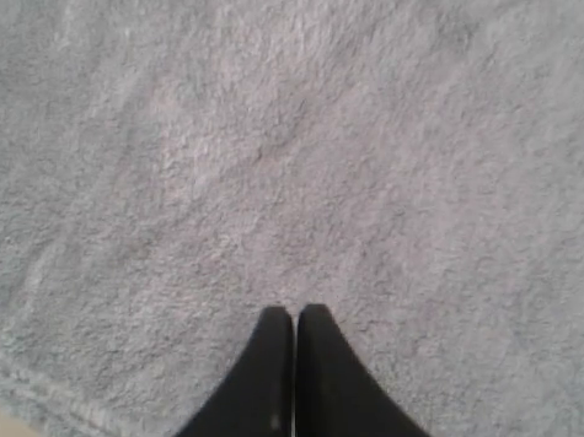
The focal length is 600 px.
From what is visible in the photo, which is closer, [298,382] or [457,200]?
[298,382]

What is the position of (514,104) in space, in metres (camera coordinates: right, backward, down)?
(0.057, -0.154, -0.029)

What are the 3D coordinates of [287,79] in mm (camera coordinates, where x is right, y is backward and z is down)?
(-1, -167, -39)

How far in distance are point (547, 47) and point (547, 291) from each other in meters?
0.06

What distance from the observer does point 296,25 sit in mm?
165

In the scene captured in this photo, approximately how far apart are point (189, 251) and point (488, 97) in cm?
9.4

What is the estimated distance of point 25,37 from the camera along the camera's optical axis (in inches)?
7.32

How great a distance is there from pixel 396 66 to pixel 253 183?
51mm

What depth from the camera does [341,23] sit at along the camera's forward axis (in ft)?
0.53

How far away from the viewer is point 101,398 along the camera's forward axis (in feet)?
0.63

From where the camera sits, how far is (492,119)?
0.15m

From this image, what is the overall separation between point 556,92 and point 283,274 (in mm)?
87

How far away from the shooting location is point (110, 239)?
0.19 meters

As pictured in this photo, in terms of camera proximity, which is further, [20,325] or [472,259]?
[20,325]

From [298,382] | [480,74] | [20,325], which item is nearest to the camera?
[298,382]

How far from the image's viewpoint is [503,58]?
0.15 m

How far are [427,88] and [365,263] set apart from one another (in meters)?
0.05

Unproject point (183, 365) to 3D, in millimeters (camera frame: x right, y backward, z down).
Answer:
(-32, -185, 44)

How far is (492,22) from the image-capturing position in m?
0.15

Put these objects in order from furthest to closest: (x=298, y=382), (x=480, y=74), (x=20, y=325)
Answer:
(x=20, y=325) > (x=480, y=74) > (x=298, y=382)

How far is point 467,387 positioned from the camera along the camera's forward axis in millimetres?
165

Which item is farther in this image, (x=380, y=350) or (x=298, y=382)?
(x=380, y=350)
